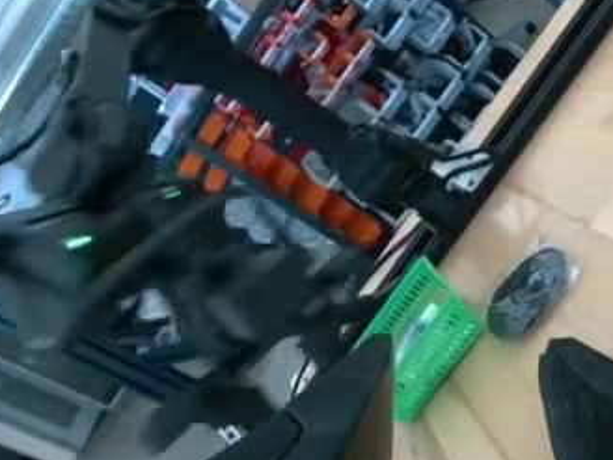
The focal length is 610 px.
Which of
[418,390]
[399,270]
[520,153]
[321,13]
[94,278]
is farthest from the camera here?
[321,13]

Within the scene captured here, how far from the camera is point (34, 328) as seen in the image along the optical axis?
0.342 meters

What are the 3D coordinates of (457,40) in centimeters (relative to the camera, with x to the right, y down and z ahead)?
(58.6, -73.3, 228.8)

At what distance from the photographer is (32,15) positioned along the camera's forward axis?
4239 millimetres

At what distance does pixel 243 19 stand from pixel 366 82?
502mm

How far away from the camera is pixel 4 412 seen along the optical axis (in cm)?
493.0

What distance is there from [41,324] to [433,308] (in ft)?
1.306

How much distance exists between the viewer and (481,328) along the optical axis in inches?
21.93

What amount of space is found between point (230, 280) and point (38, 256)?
0.331 ft

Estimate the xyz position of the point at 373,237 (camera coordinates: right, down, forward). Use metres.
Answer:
(0.334, 0.037, 2.911)

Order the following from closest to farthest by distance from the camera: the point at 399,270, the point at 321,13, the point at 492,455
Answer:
1. the point at 492,455
2. the point at 399,270
3. the point at 321,13

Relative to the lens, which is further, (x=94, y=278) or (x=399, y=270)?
(x=399, y=270)

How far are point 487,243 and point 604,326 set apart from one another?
0.240 metres

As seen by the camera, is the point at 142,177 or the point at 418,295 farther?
the point at 418,295

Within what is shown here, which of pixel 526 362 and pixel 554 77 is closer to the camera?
pixel 526 362

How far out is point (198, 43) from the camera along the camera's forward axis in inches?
24.15

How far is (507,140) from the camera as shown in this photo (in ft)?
2.310

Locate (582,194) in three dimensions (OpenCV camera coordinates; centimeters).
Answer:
(26.2, -3.4, 53.9)

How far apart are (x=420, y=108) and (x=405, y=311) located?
71.12 inches

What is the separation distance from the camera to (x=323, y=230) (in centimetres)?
289.3

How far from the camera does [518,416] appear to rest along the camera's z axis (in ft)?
1.476

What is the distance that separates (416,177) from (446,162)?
0.085m

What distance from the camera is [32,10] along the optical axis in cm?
422.7
